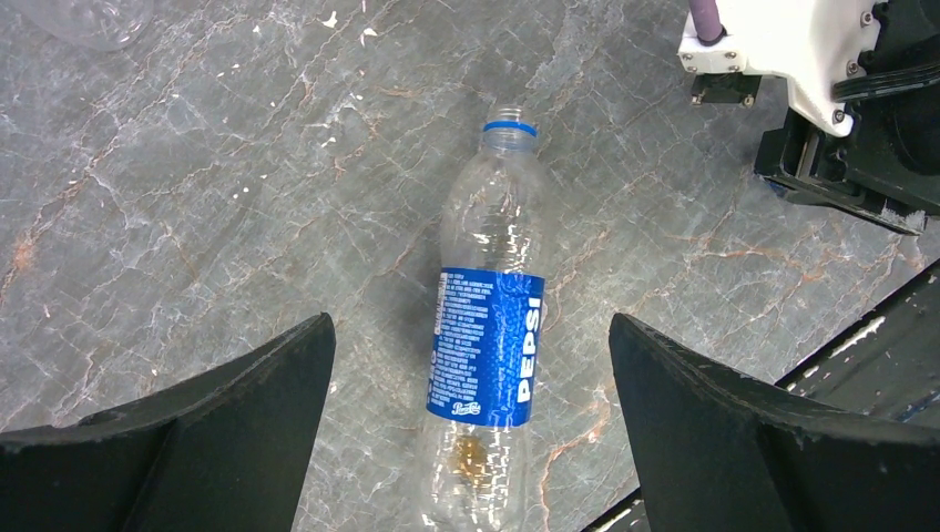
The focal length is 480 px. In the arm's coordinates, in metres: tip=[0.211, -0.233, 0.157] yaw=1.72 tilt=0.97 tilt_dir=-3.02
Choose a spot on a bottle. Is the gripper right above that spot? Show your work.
Bottle: pixel (474, 464)
Going straight down, the gripper lands at: (465, 320)
Error right in the image ≈ 0.005 m
Error up in the image ≈ -0.072 m
Image right, in the arm's axes = (cos(yaw), sin(yaw)) = (cos(1.72), sin(1.72)) = (-0.149, 0.989)
Image up, in the arm's axes = (-sin(yaw), cos(yaw)) = (-0.989, -0.149)
Move = error right · image right + error up · image up = 0.005 · (-0.149, 0.989) + (-0.072) · (-0.989, -0.149) = (0.070, 0.016) m
New position = tip + move = (0.211, -0.233) + (0.070, 0.016) = (0.281, -0.217) m
Distance to move = √(0.070² + 0.016²) = 0.072 m
Lined up (within 0.02 m)? 0.072 ≥ 0.02, so no
